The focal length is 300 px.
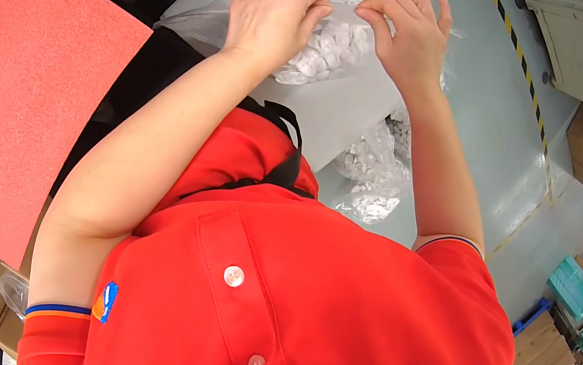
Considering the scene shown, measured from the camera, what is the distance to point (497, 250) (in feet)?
5.41

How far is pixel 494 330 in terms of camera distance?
164 millimetres

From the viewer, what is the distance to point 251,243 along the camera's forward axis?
6.58 inches

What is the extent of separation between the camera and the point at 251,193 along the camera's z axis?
0.26 m

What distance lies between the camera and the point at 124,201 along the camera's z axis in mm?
200

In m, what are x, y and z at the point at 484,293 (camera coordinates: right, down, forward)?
(0.168, 0.085, 0.201)

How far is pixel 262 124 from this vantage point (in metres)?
0.36

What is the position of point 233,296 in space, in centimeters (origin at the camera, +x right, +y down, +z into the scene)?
(-3.2, 6.3, 15.4)

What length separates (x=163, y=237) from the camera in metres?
0.16

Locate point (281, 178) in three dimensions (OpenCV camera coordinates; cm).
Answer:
(-1.1, -0.4, 31.7)

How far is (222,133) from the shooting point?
0.30 metres

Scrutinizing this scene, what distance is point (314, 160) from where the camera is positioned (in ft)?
2.50
